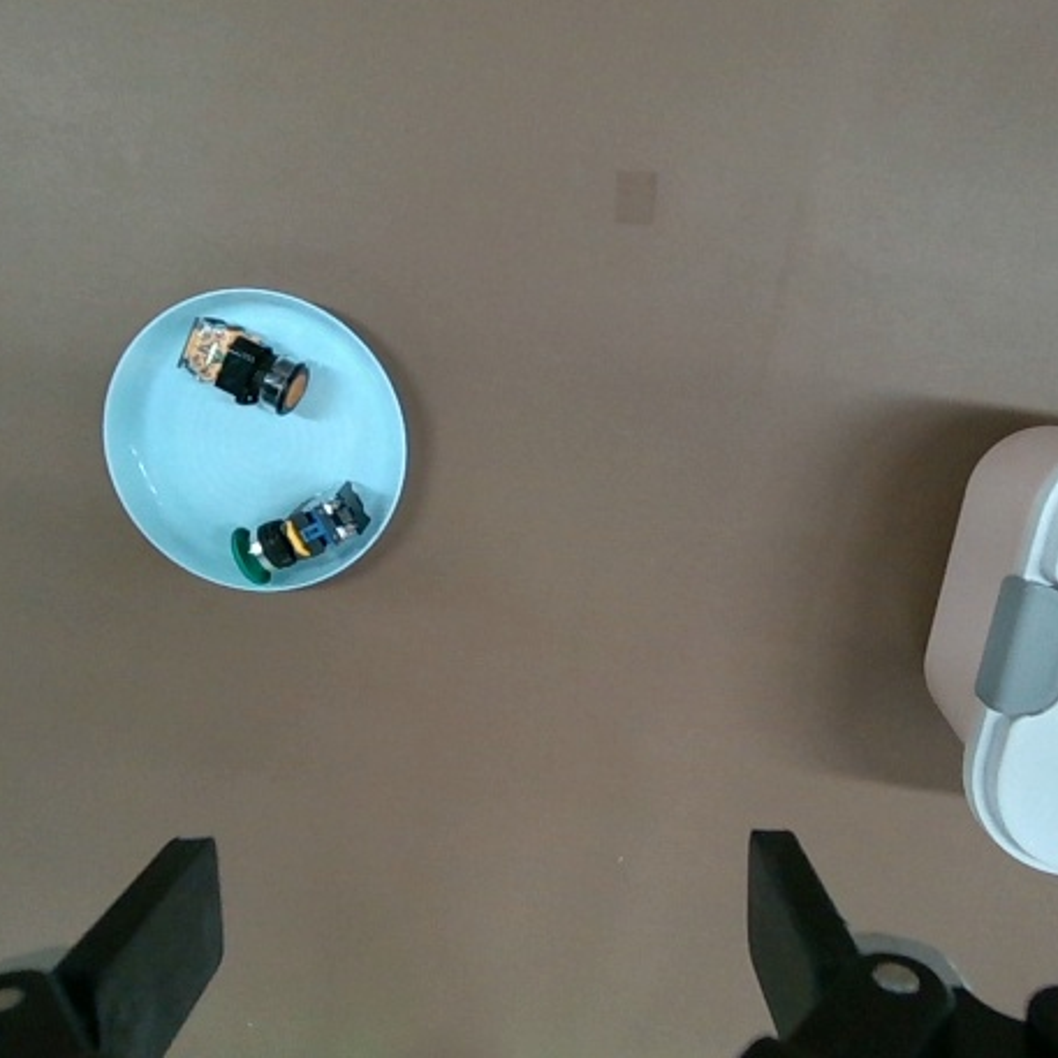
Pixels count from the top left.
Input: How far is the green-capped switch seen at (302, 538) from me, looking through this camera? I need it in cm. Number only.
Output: 53.2
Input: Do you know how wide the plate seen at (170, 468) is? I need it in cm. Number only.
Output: 18.6
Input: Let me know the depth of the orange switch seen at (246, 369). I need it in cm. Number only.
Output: 51.6
